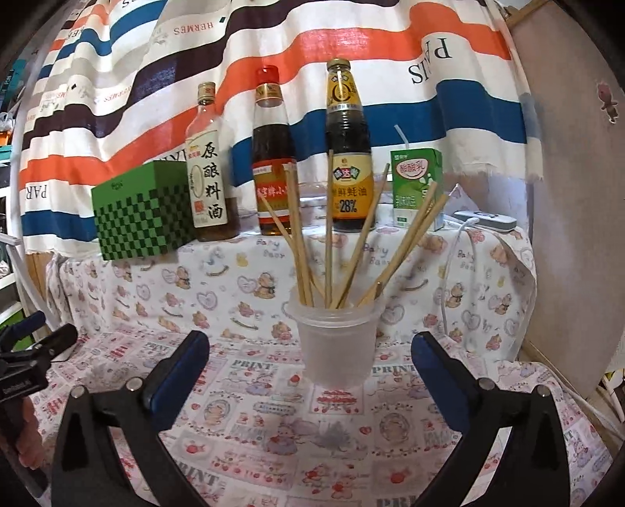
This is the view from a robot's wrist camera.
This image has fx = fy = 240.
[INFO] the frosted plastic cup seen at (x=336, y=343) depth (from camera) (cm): 20
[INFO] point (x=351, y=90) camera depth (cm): 24
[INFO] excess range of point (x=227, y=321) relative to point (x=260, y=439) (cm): 17
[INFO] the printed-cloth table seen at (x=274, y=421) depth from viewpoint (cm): 19
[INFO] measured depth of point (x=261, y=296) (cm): 31
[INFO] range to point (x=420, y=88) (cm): 26
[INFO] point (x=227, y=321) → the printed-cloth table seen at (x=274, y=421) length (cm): 18
